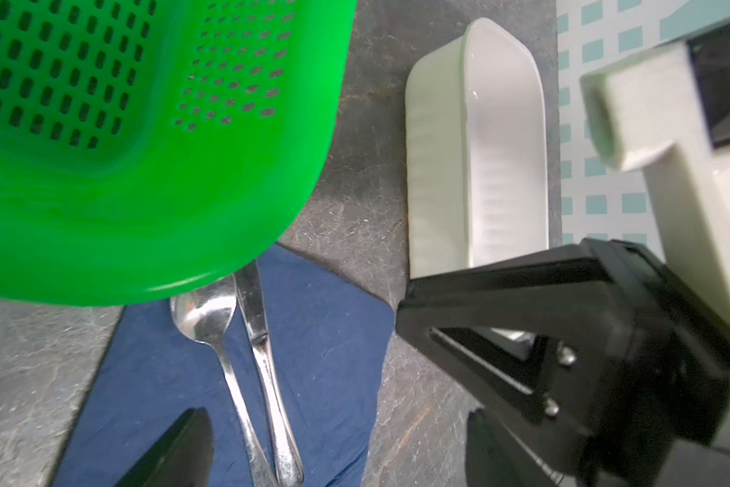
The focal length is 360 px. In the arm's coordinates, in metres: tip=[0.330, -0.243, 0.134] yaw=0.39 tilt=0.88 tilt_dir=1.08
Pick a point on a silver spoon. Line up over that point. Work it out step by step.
Silver spoon: at (205, 310)
Where the gripper would land: (167, 341)
Gap right in the picture ≈ 0.019 m
Gap up in the picture ≈ 0.012 m
Picture right, in the arm's axes = (cos(yaw), sin(yaw)) = (cos(0.39), sin(0.39)) = (0.925, 0.380)
Picture up, in the arm's axes = (-sin(yaw), cos(yaw)) = (-0.380, 0.925)
Move = gap right · picture right + gap up · picture up = 0.019 · (0.925, 0.380) + 0.012 · (-0.380, 0.925) = (0.013, 0.018) m
New position = tip + move = (0.330, -0.243) + (0.013, 0.018) = (0.343, -0.225) m
Length of the move = √(0.013² + 0.018²) = 0.022 m
Already lined up (within 0.02 m)? 0.022 ≥ 0.02, so no
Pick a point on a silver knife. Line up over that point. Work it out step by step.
Silver knife: at (260, 343)
Where the gripper would land: (167, 341)
Gap right in the picture ≈ 0.053 m
Gap up in the picture ≈ -0.010 m
Picture right, in the arm's axes = (cos(yaw), sin(yaw)) = (cos(0.39), sin(0.39)) = (0.925, 0.380)
Picture up, in the arm's axes = (-sin(yaw), cos(yaw)) = (-0.380, 0.925)
Move = gap right · picture right + gap up · picture up = 0.053 · (0.925, 0.380) + (-0.010) · (-0.380, 0.925) = (0.053, 0.011) m
New position = tip + move = (0.330, -0.243) + (0.053, 0.011) = (0.383, -0.232) m
Length of the move = √(0.053² + 0.011²) = 0.054 m
Already lined up (within 0.02 m)? 0.054 ≥ 0.02, so no
